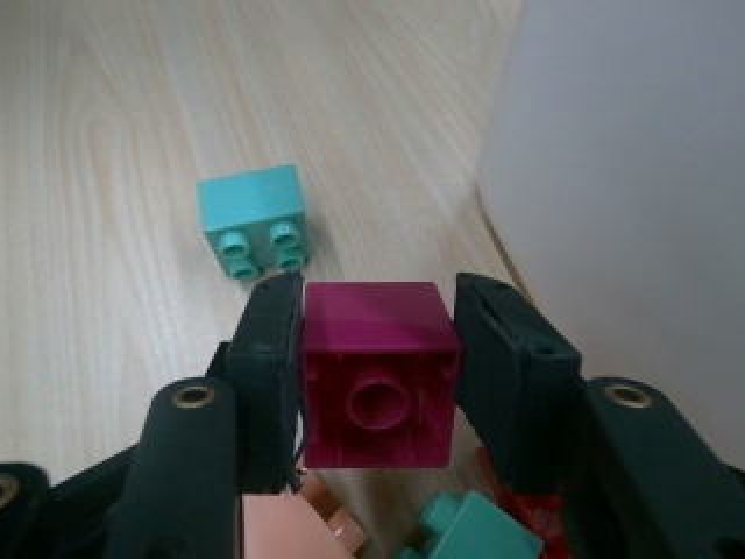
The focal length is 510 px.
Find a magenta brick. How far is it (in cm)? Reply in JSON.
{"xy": [378, 376], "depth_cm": 8.8}
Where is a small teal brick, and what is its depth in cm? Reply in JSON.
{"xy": [254, 215], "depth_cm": 15.3}
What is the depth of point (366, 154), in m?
0.20
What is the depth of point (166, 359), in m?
0.17
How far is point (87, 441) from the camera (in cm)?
15.6
